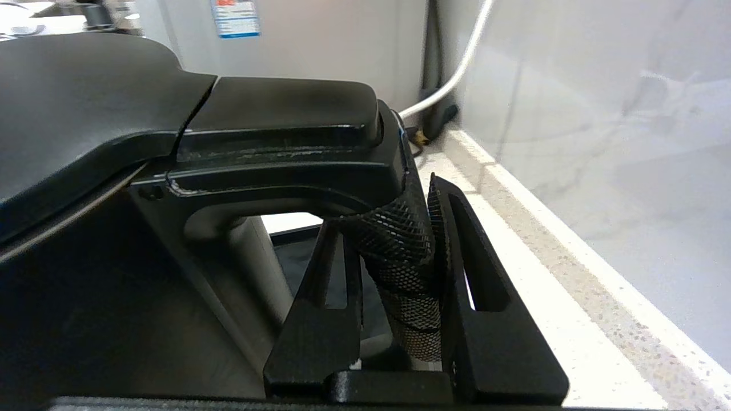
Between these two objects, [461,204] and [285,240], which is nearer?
[461,204]

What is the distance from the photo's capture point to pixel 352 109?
0.088 m

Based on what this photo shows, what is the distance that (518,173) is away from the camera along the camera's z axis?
0.423m

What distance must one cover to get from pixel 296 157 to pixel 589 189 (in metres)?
0.331

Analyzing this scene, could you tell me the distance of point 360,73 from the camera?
1.604 ft

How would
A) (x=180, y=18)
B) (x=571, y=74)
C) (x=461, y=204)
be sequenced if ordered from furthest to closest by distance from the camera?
(x=180, y=18), (x=571, y=74), (x=461, y=204)

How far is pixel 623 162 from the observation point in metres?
0.294

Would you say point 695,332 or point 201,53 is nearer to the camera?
point 695,332

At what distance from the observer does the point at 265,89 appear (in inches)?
3.80

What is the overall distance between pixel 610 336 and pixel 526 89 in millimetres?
246

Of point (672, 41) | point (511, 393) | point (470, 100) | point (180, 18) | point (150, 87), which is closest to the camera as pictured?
point (511, 393)

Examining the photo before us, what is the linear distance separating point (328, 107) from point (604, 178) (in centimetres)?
31.0

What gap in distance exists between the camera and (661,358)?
0.274 metres

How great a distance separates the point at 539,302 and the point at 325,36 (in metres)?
0.381

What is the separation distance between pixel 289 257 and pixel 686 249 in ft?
1.101

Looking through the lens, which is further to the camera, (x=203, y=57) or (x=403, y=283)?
(x=203, y=57)

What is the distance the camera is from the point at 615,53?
28.0cm

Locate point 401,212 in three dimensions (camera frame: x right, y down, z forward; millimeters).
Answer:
(8, 0, 89)

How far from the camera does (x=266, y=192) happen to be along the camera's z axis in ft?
0.275

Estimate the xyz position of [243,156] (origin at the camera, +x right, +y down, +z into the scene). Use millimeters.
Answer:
(-27, -12, 81)

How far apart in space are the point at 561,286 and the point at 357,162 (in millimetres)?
351

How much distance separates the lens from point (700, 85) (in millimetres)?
230

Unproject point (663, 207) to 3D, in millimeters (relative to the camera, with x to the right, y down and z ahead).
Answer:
(219, -3, 270)
